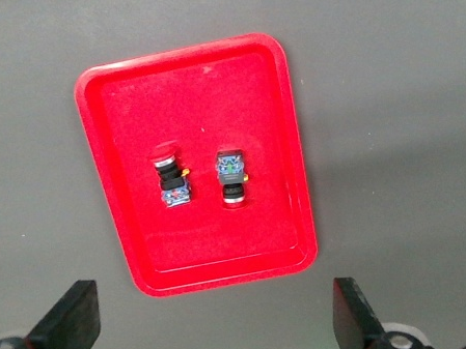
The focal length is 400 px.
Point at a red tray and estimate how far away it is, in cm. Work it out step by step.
Position in the image: (203, 99)
Edges: (175, 51), (222, 284)
Size in pixels = sqrt((222 - 175)^2 + (284 - 51)^2) = 238 px
Actual size ≈ 33.3 cm
Depth = focal length * actual size / size in pixels = 400 * 33.3 / 238 = 56.0 cm
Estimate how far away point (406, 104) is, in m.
0.53
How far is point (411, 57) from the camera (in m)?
0.52
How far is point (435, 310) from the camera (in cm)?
62.3
